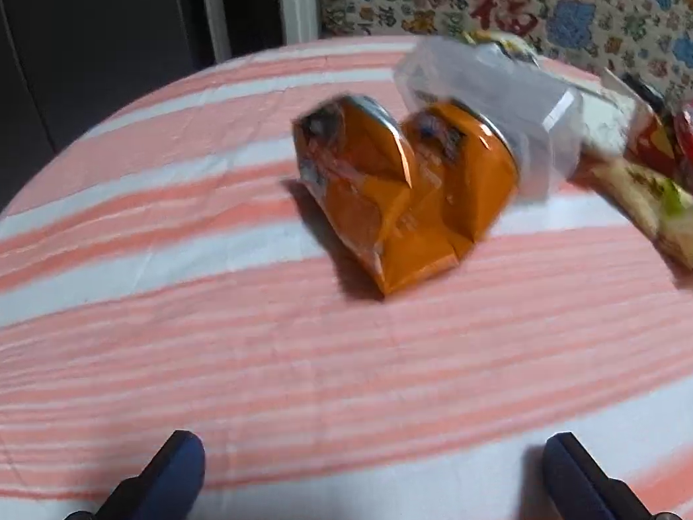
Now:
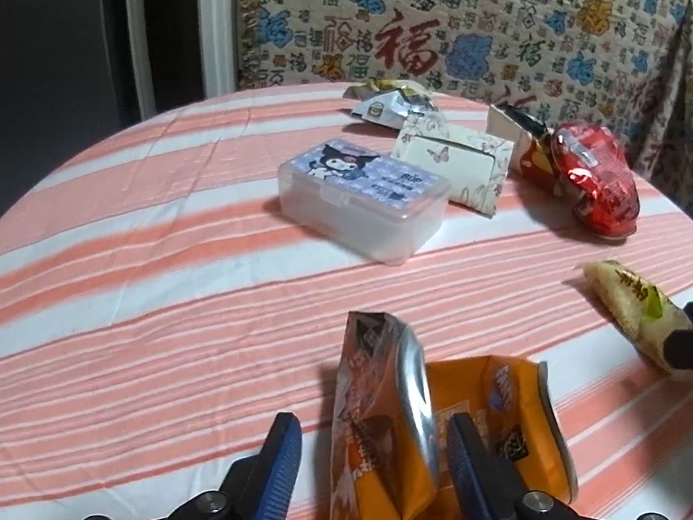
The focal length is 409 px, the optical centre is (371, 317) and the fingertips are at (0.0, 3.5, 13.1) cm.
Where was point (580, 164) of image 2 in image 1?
out of view
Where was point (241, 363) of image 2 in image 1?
[270, 362]
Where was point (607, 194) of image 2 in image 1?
out of view
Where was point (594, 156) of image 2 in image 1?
out of view
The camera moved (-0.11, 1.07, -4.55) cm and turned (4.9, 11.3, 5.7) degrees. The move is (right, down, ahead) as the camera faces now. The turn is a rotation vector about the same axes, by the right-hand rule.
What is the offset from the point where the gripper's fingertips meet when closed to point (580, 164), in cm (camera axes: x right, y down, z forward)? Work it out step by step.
In image 1: out of view, so can't triangulate
Depth: about 23.4 cm
Right of the camera: about 14.0 cm
Down from the camera: about -10.2 cm
Offset = (right, down, depth) - fingertips = (14.0, -10.2, 23.4) - (0.0, 3.5, 13.1) = (14.0, -13.7, 10.3) cm
Is that point where the fingertips would close? no
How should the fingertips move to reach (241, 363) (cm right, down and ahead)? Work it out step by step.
In image 1: (270, 362)
Lens distortion: small
With the camera's turn undone = (270, 362) rotated by (-4.9, -11.3, -5.7) degrees = (184, 417)
Disparity in x = 184 - 241 = -57 px
Pixels from centre = 184 - 371 = -187 px
Depth = (focal length * move right - pixels from centre * move ahead) / disparity = (409 * (-0.11) - (-187) * (-4.55)) / (-57) = (-44.99 - 850.85) / (-57) = -895.84 / (-57) = 15.7 cm
Right of the camera: about -5.2 cm
Down from the camera: about 1.8 cm
Offset = (right, down, depth) - fingertips = (-5.2, 1.8, 15.7) - (0.0, 3.5, 13.1) = (-5.2, -1.7, 2.6) cm
Is that point where the fingertips would close? no
